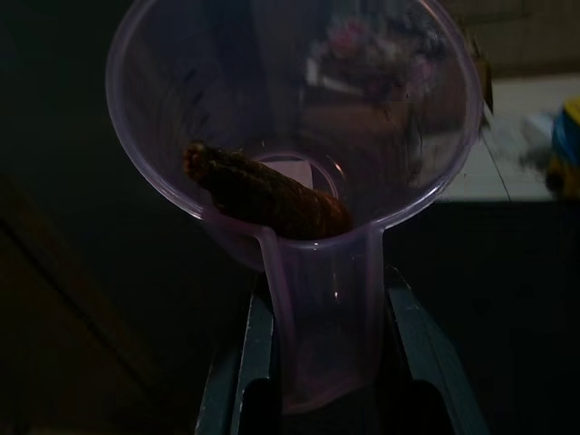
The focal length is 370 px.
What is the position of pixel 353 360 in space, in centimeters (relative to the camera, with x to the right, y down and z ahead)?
(1.3, 3.2, 8.0)

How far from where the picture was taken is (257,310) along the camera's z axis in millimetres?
74

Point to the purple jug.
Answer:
(290, 119)

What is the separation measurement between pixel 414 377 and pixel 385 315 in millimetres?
13

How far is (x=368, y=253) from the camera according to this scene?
0.075 meters

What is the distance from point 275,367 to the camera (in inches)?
2.60

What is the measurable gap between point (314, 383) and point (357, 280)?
0.023 m

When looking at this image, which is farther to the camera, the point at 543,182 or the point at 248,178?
the point at 543,182

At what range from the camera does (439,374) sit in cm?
6.5

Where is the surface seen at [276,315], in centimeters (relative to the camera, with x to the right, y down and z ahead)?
(-0.3, 2.0, 7.4)

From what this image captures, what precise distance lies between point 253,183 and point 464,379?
0.192ft

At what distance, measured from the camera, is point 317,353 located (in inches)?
3.10

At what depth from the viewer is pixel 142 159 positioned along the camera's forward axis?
71mm

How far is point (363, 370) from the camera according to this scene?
80mm

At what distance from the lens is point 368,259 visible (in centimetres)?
7.6

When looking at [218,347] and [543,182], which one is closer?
[218,347]
